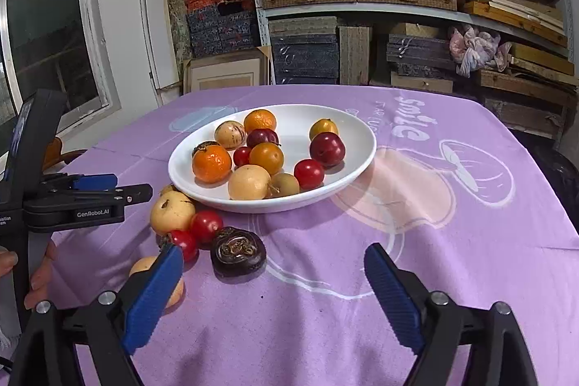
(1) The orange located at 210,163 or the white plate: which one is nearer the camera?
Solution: orange
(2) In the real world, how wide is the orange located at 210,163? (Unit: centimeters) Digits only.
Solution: 4.5
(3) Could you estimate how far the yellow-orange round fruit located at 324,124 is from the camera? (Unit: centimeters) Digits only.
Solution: 30.8
